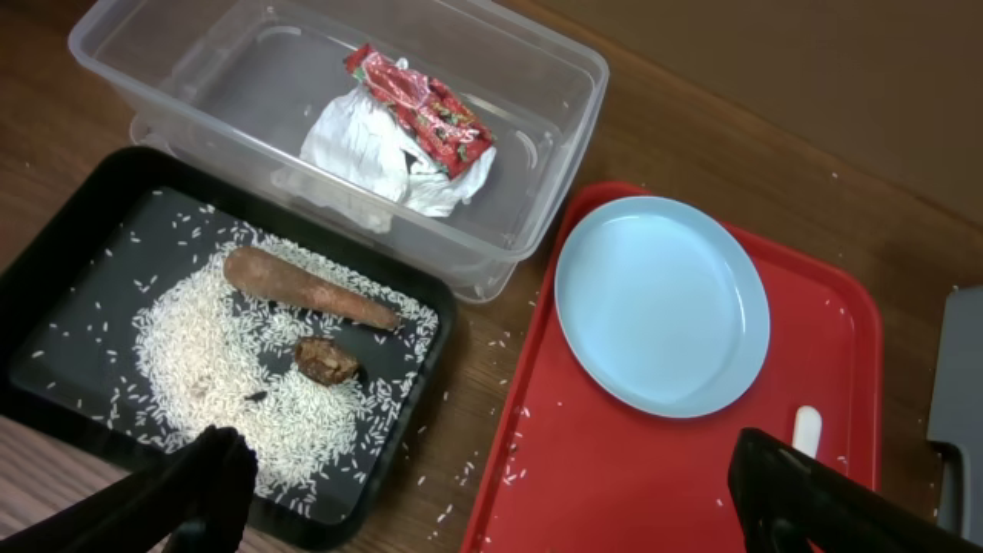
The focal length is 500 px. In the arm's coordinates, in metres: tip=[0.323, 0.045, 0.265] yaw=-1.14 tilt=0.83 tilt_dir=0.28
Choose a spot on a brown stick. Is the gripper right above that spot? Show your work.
Brown stick: pixel (309, 289)
Going straight down, the gripper lands at: (424, 463)
Error right in the image: about -0.088 m
Error up in the image: about 0.114 m
Image right, in the arm's axes = (cos(yaw), sin(yaw)) = (cos(-1.14), sin(-1.14)) = (0.418, -0.909)
Image up, in the arm's axes = (-sin(yaw), cos(yaw)) = (0.909, 0.418)
Move = error right * image right + error up * image up = -0.088 * (0.418, -0.909) + 0.114 * (0.909, 0.418) = (0.067, 0.128) m
New position = tip + move = (0.323, 0.045) + (0.067, 0.128) = (0.390, 0.173) m
Distance to move = sqrt(0.067^2 + 0.128^2) = 0.144 m
Lined up (within 0.02 m)? 0.144 >= 0.02, so no
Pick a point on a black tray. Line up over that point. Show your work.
Black tray: pixel (46, 292)
Going straight down, the gripper lands at: (424, 463)
Error right in the image: about -0.263 m
Error up in the image: about 0.106 m
Image right, in the arm's axes = (cos(yaw), sin(yaw)) = (cos(-1.14), sin(-1.14)) = (0.418, -0.909)
Image up, in the arm's axes = (-sin(yaw), cos(yaw)) = (0.909, 0.418)
Move = error right * image right + error up * image up = -0.263 * (0.418, -0.909) + 0.106 * (0.909, 0.418) = (-0.014, 0.283) m
New position = tip + move = (0.323, 0.045) + (-0.014, 0.283) = (0.309, 0.328) m
Distance to move = sqrt((-0.014)^2 + 0.283^2) = 0.283 m
Lined up already (within 0.02 m)? 0.283 >= 0.02, so no
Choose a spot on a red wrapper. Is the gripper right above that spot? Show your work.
Red wrapper: pixel (423, 111)
Going straight down, the gripper lands at: (424, 463)
Error right in the image: about -0.018 m
Error up in the image: about 0.270 m
Image right, in the arm's axes = (cos(yaw), sin(yaw)) = (cos(-1.14), sin(-1.14)) = (0.418, -0.909)
Image up, in the arm's axes = (-sin(yaw), cos(yaw)) = (0.909, 0.418)
Move = error right * image right + error up * image up = -0.018 * (0.418, -0.909) + 0.270 * (0.909, 0.418) = (0.238, 0.129) m
New position = tip + move = (0.323, 0.045) + (0.238, 0.129) = (0.561, 0.174) m
Distance to move = sqrt(0.238^2 + 0.129^2) = 0.271 m
Lined up (within 0.02 m)? 0.271 >= 0.02, so no
